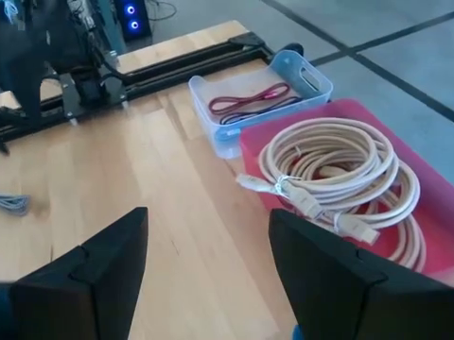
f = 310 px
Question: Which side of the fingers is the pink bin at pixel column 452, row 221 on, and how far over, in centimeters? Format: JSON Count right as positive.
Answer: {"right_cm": 29.2}

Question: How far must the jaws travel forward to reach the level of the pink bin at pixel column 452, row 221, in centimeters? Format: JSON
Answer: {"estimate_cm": 20.5}

